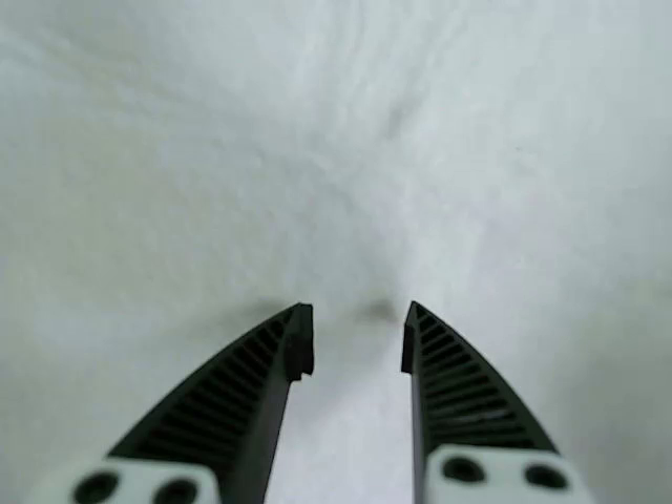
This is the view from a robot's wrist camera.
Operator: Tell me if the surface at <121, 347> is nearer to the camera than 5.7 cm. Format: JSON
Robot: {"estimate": false}
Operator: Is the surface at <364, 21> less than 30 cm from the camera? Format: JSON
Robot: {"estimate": true}
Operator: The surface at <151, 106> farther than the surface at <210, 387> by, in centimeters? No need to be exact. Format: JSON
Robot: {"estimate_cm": 3}
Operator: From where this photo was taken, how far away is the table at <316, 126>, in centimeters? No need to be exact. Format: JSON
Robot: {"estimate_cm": 12}
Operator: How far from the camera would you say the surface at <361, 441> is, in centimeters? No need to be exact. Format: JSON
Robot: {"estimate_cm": 13}
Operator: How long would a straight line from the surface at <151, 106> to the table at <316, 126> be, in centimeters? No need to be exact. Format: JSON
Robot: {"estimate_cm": 4}
